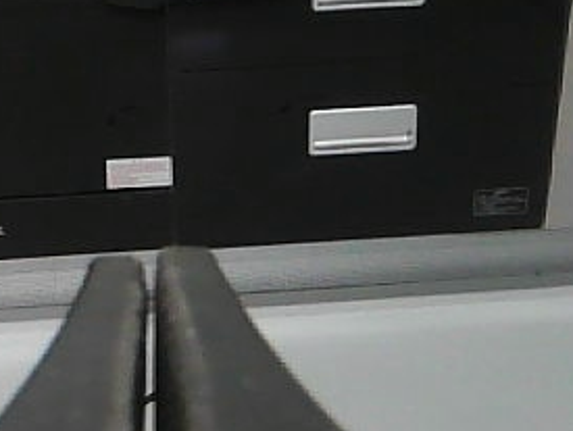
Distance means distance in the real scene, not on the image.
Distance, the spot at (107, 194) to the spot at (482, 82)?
about 0.59 m

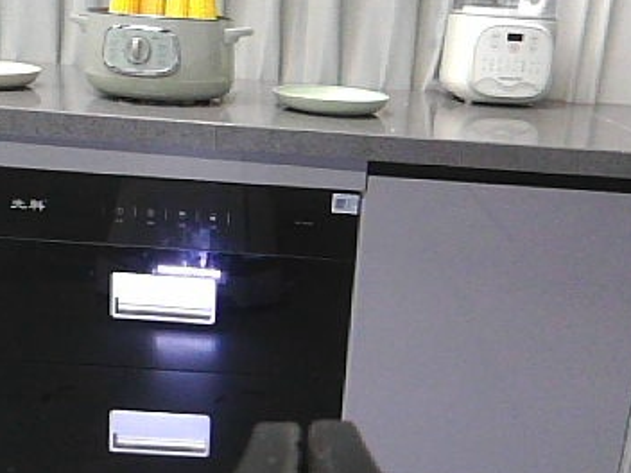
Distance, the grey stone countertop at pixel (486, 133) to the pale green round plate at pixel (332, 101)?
about 0.25 m

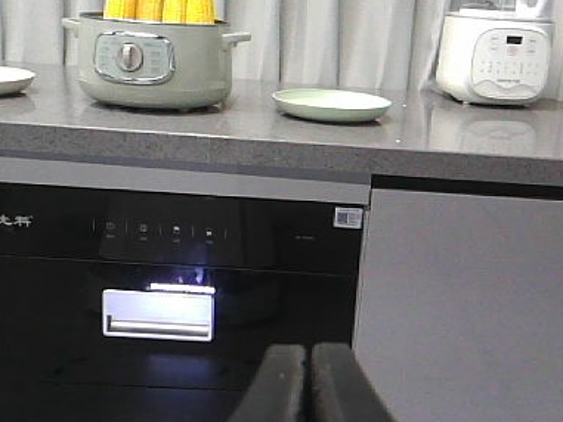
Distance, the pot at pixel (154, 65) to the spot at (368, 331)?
about 0.51 m

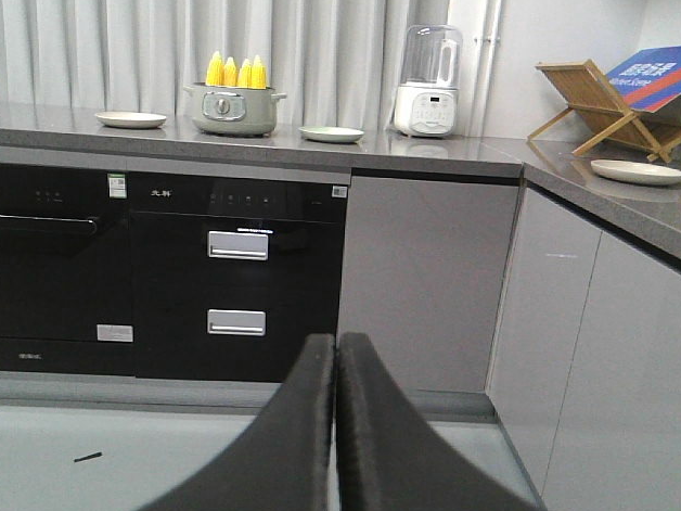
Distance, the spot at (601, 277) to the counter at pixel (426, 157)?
about 0.55 m

